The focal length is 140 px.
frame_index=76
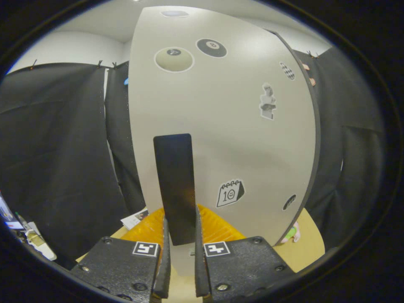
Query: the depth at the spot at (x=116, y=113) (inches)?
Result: about 28.8in
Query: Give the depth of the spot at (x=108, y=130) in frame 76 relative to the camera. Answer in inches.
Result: about 29.4in
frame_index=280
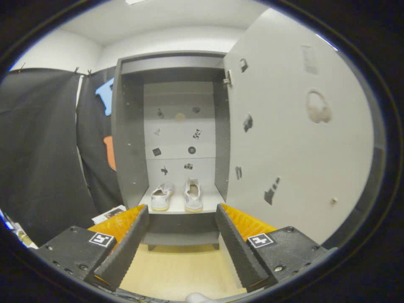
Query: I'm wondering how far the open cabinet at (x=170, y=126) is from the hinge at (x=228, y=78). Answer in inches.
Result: about 14.7in
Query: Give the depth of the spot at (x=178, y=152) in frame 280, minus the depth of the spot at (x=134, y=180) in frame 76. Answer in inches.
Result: -5.1in
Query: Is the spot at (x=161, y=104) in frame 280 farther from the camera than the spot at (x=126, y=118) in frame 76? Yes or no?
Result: no
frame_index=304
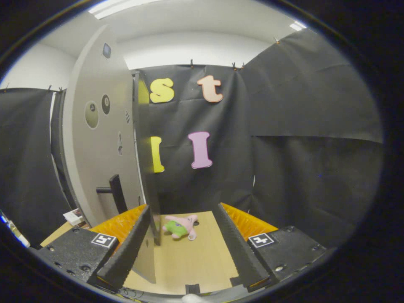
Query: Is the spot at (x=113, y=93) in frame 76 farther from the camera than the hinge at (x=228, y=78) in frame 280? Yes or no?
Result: yes
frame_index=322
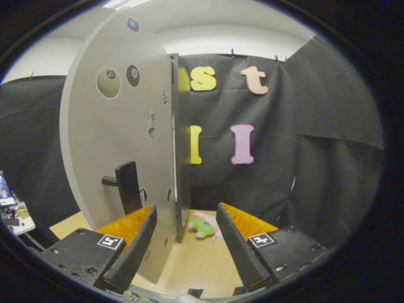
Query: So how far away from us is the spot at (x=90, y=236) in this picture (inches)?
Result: about 1.9in
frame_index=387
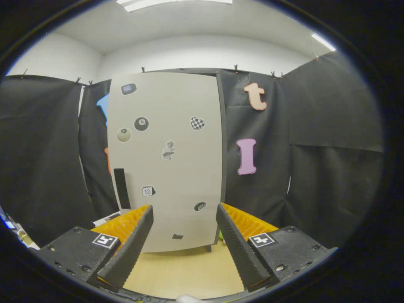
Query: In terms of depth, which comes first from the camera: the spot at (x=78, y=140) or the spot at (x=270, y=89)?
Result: the spot at (x=78, y=140)
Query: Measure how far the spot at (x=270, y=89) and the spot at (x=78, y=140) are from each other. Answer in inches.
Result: about 63.5in
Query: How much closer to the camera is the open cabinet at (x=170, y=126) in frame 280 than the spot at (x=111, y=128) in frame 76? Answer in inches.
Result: 4.6in
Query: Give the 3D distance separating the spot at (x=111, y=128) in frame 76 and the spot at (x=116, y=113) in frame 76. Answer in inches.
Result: about 4.9in
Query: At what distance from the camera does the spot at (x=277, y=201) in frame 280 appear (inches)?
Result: about 8.3in
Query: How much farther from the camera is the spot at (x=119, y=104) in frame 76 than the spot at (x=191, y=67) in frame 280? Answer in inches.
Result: 13.1in
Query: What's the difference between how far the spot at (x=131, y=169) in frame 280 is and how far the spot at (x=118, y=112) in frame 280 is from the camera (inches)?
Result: about 3.4in
